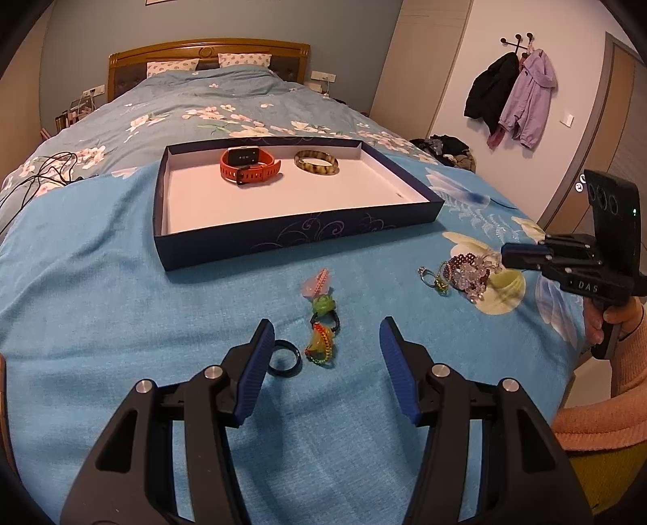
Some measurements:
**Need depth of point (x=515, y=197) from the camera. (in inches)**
49.7 inches

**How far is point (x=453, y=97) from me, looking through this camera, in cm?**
147.7 centimeters

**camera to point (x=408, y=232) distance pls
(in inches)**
10.2 inches

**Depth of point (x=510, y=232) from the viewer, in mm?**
346 millimeters

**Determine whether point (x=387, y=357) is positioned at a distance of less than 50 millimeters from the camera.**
No

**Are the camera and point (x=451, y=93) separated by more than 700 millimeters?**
Yes

